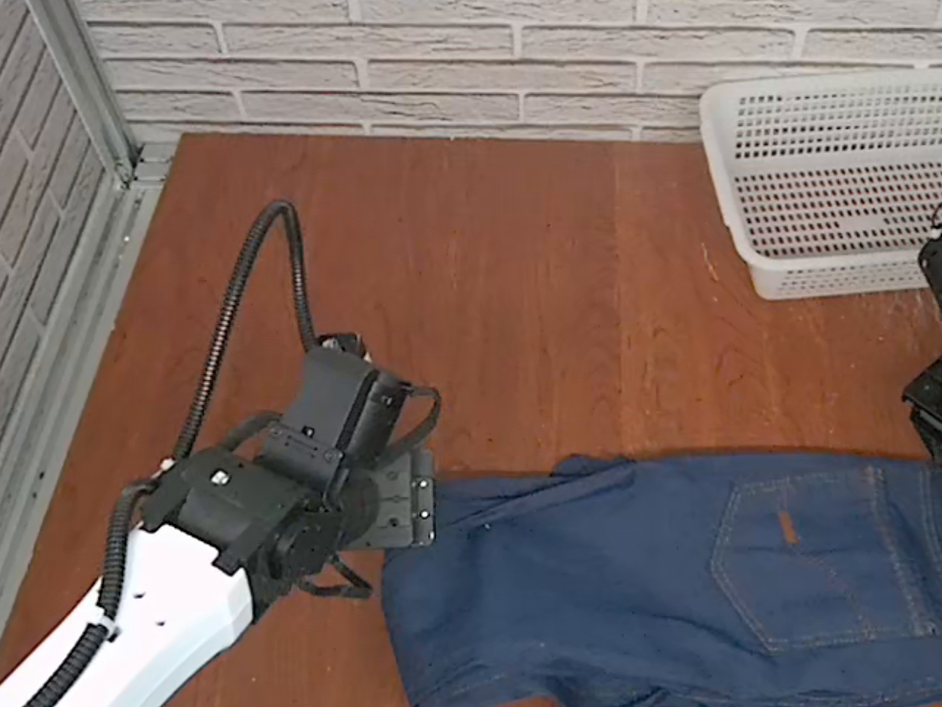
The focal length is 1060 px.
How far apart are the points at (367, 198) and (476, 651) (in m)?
0.591
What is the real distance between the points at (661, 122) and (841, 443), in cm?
44.5
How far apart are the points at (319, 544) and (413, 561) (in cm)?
28.2
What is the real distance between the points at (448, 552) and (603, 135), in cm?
59.2
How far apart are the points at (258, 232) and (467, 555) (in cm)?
33.5
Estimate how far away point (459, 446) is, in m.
1.019
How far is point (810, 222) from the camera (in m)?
1.185
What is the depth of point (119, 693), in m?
0.471
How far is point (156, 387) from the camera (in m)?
1.035
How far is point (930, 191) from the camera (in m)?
1.221
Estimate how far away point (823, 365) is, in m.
1.067
